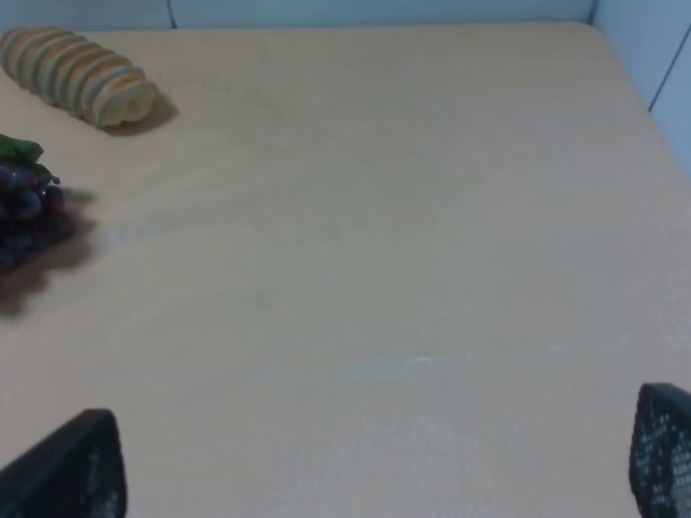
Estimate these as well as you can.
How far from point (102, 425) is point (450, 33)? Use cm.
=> 62.8 centimetres.
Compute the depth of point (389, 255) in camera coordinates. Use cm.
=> 46.3 centimetres.
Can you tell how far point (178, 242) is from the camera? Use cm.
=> 46.4 centimetres.
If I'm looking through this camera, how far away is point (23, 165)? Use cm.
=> 43.3 centimetres.
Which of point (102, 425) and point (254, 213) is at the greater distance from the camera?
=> Point (254, 213).
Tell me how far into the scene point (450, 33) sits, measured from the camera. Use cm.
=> 66.8 centimetres.
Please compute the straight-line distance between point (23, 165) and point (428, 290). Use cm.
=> 27.8 centimetres.
